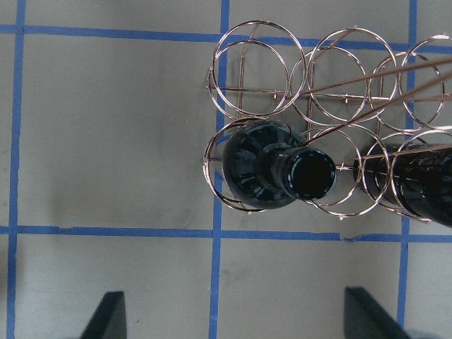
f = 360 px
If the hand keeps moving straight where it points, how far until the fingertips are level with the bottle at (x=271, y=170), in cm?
6.5 cm
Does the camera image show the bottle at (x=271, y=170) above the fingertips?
yes
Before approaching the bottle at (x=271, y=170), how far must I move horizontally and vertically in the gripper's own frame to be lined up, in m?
right: 0.028 m; up: 0.049 m
